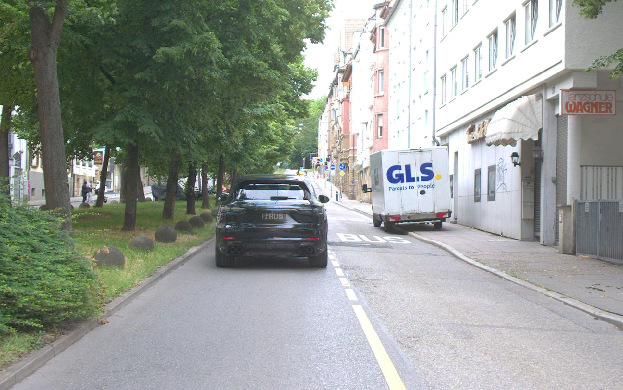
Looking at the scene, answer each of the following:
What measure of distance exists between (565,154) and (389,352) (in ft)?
60.2

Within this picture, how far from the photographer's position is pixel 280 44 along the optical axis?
27.9 metres

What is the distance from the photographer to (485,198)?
38.0 m

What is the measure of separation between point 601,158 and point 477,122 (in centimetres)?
1144

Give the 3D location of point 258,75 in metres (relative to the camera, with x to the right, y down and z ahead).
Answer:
(-1.22, -2.73, 26.55)

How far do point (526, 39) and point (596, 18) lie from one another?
34.4 feet

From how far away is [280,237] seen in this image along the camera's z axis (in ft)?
60.1

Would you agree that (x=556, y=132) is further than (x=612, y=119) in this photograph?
Yes

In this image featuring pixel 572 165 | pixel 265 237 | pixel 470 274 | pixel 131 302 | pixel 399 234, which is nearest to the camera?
pixel 131 302

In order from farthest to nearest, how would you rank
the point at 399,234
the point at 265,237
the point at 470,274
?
the point at 399,234
the point at 470,274
the point at 265,237

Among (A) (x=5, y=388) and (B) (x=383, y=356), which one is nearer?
(A) (x=5, y=388)

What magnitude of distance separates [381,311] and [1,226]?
5.34 metres

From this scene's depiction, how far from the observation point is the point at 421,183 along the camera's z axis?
1435 inches

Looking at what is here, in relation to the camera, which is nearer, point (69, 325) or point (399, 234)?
point (69, 325)

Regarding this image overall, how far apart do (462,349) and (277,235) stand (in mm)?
8090

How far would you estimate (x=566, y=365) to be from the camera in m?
9.73

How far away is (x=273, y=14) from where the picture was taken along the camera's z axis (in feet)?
87.7

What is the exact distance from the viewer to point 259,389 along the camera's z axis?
26.7ft

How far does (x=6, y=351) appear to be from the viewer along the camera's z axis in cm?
858

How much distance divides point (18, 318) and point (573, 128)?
2052 cm

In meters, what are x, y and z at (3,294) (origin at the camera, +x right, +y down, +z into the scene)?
(-2.50, 0.84, 9.06)

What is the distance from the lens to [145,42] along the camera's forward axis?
976 inches

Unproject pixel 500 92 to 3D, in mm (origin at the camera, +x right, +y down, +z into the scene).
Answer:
(5992, -3054, 34835)
